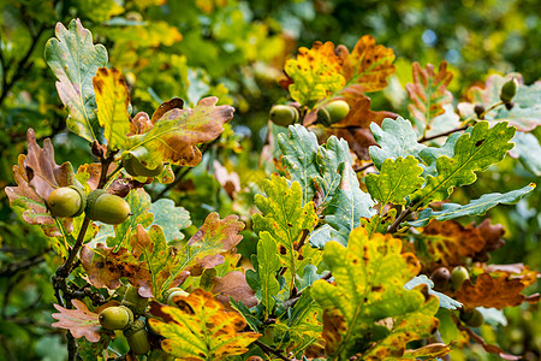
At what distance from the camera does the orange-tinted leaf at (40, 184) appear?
Looks like 16.9 inches.
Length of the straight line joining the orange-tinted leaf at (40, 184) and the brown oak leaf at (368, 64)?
That's roughly 10.7 inches.
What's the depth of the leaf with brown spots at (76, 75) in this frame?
17.4 inches, roughly.
